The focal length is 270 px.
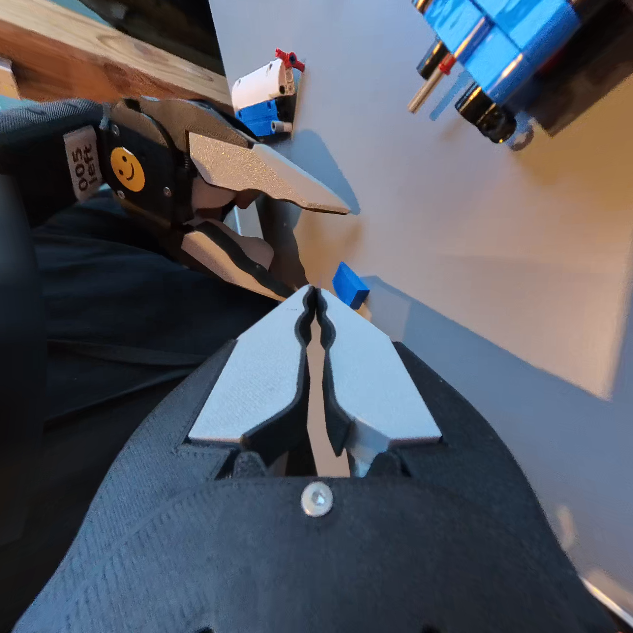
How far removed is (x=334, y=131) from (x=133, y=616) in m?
0.225

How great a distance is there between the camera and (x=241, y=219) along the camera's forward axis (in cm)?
33.7

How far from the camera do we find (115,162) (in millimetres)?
174

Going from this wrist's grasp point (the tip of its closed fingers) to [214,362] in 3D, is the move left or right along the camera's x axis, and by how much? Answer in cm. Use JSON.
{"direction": "left", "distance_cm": 3.3}

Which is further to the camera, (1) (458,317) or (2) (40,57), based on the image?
(2) (40,57)

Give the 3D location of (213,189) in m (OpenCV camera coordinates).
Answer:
(-0.074, -0.092, 0.192)

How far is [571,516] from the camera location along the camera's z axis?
89mm

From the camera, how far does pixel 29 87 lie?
71.5 cm

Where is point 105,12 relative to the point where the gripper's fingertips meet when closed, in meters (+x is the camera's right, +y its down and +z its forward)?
(-0.756, -1.080, 0.802)

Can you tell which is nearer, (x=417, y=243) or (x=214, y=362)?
(x=214, y=362)

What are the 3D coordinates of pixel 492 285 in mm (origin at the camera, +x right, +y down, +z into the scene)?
(70, -12, 106)

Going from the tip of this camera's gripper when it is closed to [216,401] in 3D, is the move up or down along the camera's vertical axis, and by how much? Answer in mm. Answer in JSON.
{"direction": "down", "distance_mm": 37}

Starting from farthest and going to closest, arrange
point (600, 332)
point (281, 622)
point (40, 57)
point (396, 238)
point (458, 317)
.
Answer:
point (40, 57) > point (396, 238) > point (458, 317) > point (600, 332) > point (281, 622)

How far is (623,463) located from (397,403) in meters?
0.072

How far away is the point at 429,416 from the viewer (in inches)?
2.74

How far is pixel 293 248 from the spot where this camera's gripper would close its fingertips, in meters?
0.100

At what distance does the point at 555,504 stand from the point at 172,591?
0.395 feet

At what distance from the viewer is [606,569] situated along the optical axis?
83mm

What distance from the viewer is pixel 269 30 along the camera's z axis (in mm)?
253

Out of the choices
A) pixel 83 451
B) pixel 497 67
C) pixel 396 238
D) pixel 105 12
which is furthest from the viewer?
pixel 105 12

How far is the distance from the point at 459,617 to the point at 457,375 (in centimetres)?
9.4

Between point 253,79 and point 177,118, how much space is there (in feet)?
0.433

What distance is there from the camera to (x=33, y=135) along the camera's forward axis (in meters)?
0.123

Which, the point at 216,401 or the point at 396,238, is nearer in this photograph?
the point at 216,401

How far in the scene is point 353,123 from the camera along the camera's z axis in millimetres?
166

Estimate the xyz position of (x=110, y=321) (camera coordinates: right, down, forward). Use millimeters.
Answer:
(-211, 5, 272)

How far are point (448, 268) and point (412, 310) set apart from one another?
0.027m
